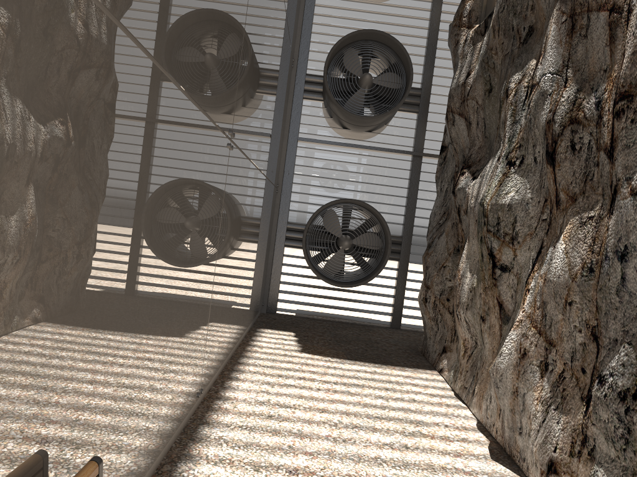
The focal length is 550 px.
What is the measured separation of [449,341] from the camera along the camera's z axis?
7.94 metres

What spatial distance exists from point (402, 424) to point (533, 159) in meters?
2.89

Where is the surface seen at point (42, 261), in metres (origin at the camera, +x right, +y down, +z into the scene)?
(-0.90, 0.08, 1.81)

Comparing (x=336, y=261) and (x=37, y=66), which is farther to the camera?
(x=336, y=261)

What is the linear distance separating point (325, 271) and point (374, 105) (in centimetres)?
347

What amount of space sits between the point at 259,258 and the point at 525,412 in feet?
17.6

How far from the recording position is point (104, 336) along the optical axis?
246cm

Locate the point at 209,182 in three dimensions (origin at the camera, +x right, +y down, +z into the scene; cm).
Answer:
(-85, -44, 432)

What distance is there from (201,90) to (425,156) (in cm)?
797

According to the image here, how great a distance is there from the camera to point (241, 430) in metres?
4.80

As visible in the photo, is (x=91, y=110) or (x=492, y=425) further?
(x=492, y=425)

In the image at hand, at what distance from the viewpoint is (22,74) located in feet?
5.10

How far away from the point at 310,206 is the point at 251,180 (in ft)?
15.1

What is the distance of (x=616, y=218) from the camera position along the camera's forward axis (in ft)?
12.0

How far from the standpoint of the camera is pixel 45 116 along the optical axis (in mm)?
1708

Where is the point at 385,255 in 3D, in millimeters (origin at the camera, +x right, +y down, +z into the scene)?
(1219, 312, 10055)

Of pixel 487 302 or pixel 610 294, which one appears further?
pixel 487 302

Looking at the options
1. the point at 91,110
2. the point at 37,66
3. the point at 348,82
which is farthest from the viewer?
the point at 348,82

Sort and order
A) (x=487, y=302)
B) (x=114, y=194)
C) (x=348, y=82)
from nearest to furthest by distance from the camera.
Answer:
1. (x=114, y=194)
2. (x=487, y=302)
3. (x=348, y=82)

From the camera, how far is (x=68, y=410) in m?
2.17

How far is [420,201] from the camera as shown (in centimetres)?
1137

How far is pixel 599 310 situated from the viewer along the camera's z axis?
3.83m

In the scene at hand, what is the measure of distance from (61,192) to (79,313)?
1.74 feet
